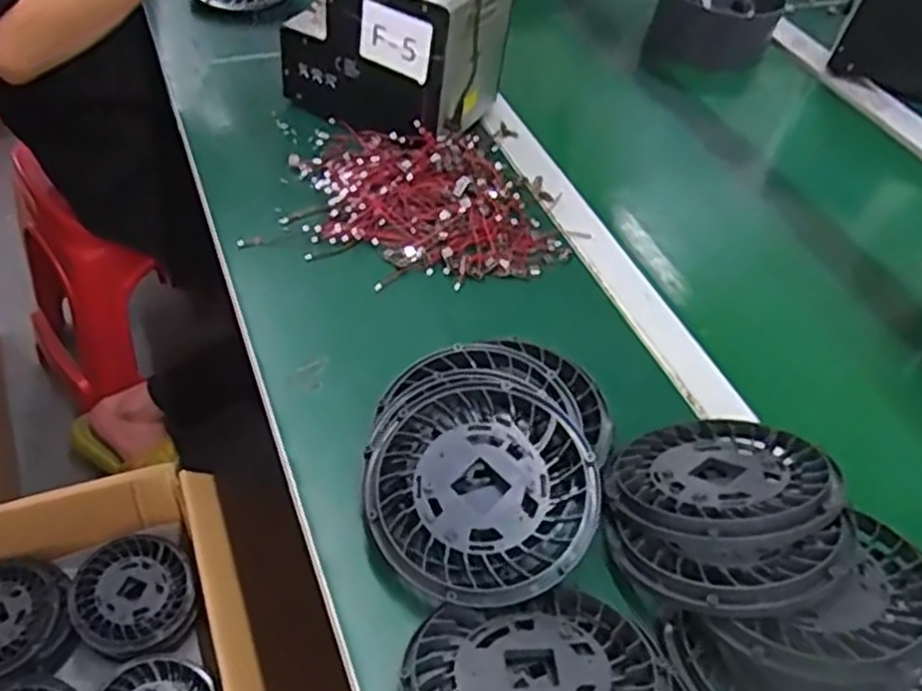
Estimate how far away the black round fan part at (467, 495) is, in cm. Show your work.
Edge pixels: (363, 495), (601, 495)
Physical span ~ 14.1 cm
Span in pixels = 601 - 363 = 238 px
Focal length ~ 780 px
Depth = focal length * physical span / span in pixels = 780 * 14.1 / 238 = 46.2 cm
